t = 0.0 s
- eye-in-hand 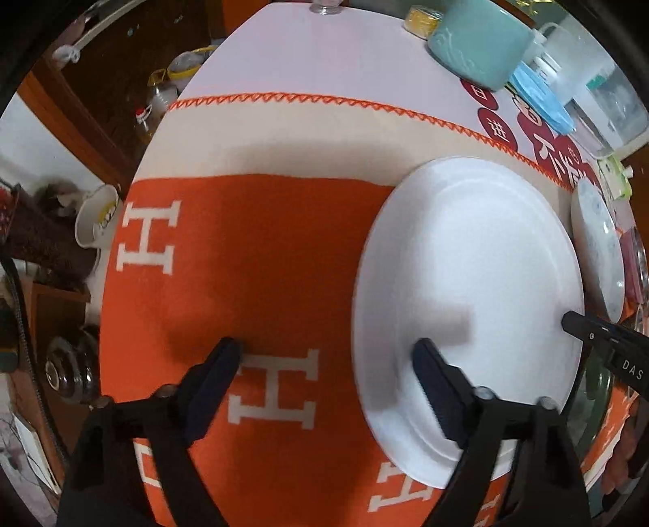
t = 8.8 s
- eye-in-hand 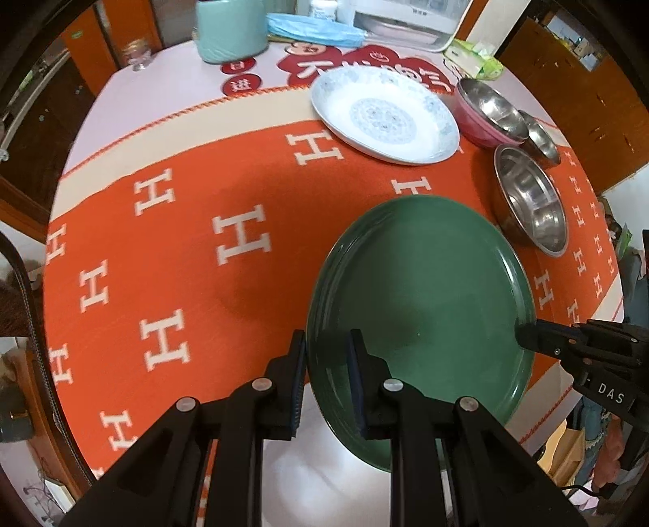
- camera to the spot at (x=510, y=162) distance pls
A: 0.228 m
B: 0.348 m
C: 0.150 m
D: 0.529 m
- A
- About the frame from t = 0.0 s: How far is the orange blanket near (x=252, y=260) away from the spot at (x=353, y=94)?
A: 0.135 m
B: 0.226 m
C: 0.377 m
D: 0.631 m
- A
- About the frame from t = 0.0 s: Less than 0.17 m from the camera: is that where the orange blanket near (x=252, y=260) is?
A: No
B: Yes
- B
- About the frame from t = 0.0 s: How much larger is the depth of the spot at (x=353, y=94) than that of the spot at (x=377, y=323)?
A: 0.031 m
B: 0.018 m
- A
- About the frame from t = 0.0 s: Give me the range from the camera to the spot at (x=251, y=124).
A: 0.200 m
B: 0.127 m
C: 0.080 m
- B
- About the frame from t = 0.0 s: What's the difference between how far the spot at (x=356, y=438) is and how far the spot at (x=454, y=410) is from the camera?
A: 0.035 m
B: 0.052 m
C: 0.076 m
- A
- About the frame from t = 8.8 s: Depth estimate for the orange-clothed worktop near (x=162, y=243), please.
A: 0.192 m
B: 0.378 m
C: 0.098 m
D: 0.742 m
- A
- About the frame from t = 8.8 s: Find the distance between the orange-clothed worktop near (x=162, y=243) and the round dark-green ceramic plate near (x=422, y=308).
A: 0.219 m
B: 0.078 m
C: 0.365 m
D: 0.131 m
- A
